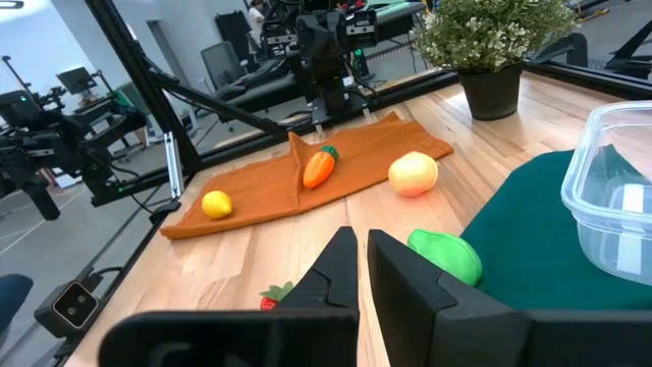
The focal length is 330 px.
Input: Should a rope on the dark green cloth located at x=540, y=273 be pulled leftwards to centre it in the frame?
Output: yes
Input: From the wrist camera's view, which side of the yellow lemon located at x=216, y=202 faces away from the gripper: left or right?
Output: left
